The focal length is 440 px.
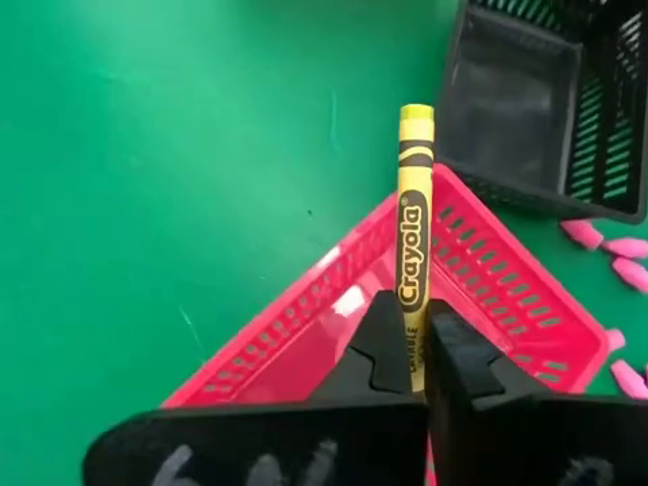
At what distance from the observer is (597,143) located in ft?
0.781

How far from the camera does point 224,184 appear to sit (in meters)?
0.243

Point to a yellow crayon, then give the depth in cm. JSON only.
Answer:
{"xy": [412, 243], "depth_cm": 10.3}

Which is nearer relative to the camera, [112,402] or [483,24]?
[112,402]

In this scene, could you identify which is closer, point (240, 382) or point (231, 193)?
point (240, 382)

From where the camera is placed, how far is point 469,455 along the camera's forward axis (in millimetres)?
62

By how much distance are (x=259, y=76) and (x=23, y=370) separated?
7.54 inches

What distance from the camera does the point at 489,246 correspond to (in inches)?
7.62

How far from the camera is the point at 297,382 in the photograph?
214 millimetres

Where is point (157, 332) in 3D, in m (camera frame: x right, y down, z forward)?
(-0.079, 0.043, 0.219)

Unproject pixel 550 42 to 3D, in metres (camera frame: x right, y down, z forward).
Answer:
(0.150, -0.134, 0.278)

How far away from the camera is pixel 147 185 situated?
9.44 inches

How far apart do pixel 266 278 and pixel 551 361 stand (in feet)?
0.467

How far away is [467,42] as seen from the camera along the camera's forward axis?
0.902 ft

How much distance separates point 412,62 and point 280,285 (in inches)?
6.46

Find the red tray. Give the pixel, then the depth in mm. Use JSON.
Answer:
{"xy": [502, 290], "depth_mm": 203}

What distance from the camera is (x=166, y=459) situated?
39 millimetres

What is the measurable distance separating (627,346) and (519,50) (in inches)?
7.71

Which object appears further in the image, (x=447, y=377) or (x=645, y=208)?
(x=645, y=208)
